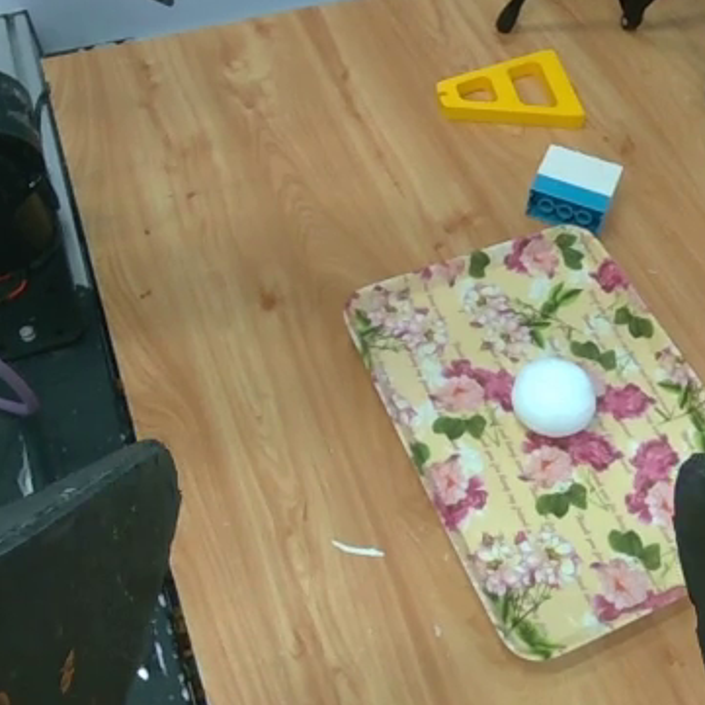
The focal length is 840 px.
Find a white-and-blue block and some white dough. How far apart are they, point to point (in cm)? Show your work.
White-and-blue block: pixel (577, 178), depth ~ 68.4 cm
White dough: pixel (553, 397), depth ~ 56.2 cm
Difference in the image plane ~ 17.7 cm
Depth difference = 68.4 - 56.2 = 12.2 cm
Total distance = sqrt(difference in the image plane**2 + depth difference**2) = sqrt(17.7**2 + 12.2**2) = 21.5 cm
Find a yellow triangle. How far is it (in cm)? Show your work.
Location: (491, 81)
Edge pixels: (453, 119), (570, 86)
Apparent span = sqrt((570 - 453)**2 + (119 - 86)**2) = 122 px
Real span ~ 11.5 cm
Distance = focal length * real span / apparent span = 840 * 11.5 / 122 = 79.2 cm
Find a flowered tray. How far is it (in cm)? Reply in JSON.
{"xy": [553, 504], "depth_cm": 55.2}
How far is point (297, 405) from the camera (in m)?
0.586
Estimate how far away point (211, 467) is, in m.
0.555
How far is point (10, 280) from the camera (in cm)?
61.6
